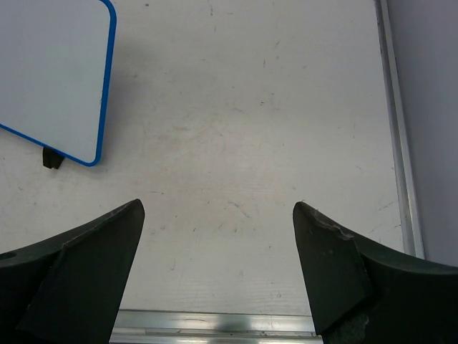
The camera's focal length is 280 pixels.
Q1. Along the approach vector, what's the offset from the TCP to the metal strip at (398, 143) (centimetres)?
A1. About 22.2 cm.

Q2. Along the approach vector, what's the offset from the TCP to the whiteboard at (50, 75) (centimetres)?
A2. About 23.5 cm.

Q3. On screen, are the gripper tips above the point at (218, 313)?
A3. Yes.

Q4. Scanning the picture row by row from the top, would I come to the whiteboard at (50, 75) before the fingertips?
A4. Yes.

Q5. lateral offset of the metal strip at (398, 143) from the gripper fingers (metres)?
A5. 0.259 m to the right.

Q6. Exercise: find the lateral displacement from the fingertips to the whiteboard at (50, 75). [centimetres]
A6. 22.0 cm to the left.

